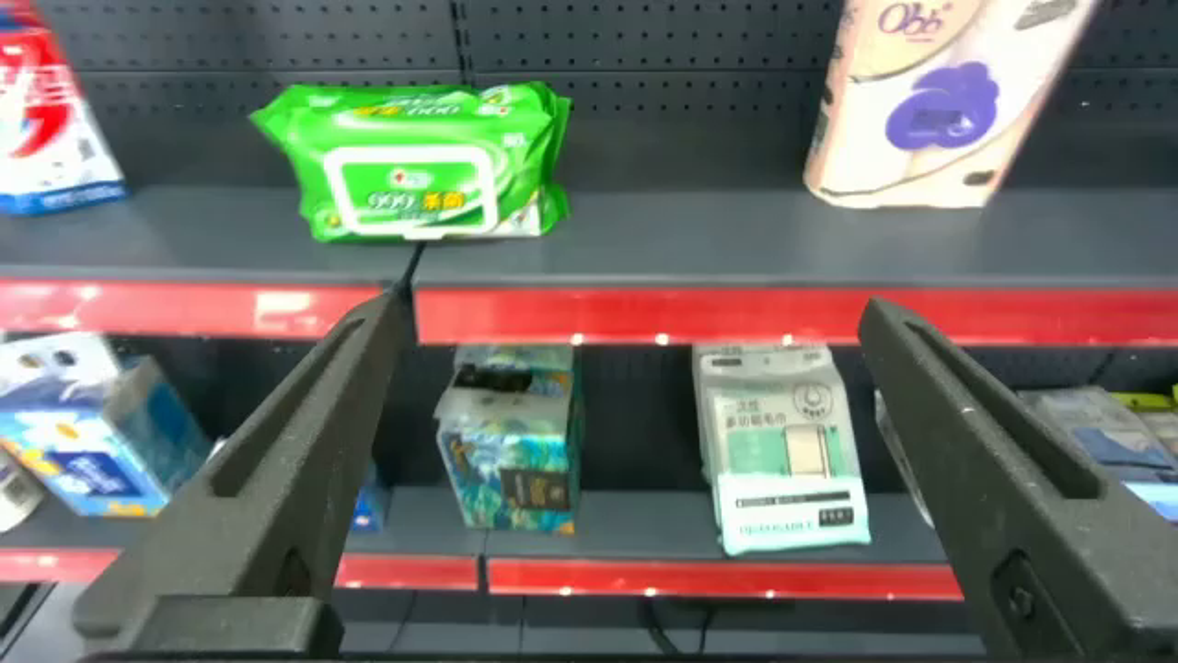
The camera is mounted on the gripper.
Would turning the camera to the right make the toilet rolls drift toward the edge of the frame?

No.

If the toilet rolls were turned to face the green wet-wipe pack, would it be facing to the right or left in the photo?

Left.

